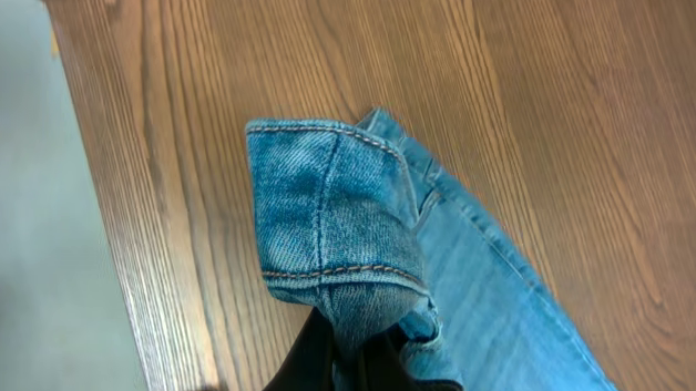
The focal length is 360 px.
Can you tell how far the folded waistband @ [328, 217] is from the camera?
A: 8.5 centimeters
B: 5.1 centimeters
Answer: A
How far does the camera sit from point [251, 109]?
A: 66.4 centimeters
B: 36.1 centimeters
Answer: B
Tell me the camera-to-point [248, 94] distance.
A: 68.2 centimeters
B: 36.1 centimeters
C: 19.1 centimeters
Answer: B
